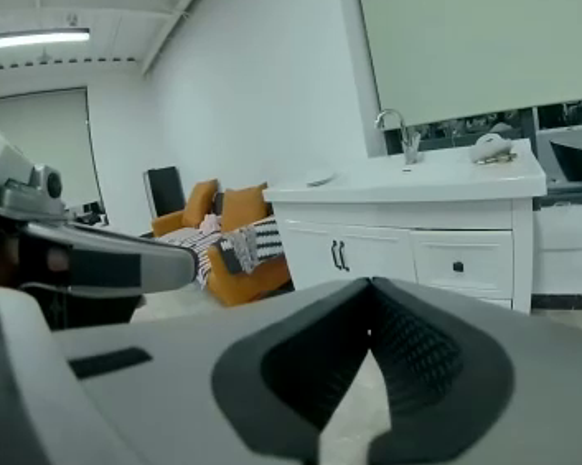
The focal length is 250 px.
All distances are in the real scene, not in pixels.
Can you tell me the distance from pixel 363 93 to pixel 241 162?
1302mm

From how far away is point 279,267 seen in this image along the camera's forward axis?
1.642m

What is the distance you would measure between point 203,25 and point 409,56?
86.79 inches

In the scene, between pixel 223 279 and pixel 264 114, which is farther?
pixel 264 114

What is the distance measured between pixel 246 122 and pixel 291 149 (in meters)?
0.558

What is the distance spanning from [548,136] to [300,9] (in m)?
1.660

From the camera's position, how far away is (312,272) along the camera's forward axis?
3.796ft

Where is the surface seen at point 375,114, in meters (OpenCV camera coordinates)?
(0.462, -0.667, 1.255)

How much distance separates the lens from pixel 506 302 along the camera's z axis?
0.568 m

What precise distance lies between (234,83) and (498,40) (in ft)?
6.391

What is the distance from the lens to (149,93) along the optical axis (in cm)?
367.8

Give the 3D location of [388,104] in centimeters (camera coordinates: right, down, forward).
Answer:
(53.5, -72.1, 121.4)

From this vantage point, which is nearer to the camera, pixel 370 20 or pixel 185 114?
pixel 370 20

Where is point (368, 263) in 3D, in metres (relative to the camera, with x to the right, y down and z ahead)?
(0.271, 0.118, 0.889)

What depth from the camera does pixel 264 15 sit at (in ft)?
4.593

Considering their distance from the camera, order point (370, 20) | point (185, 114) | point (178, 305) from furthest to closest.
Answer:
point (185, 114), point (178, 305), point (370, 20)

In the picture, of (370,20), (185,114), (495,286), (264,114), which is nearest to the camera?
(495,286)

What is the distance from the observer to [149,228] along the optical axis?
4.005 metres

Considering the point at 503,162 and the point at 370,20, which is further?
the point at 370,20

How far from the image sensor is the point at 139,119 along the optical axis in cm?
368.6

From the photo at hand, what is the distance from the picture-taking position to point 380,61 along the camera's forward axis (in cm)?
113.4

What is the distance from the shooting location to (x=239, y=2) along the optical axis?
5.068 feet

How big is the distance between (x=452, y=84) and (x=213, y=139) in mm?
2219
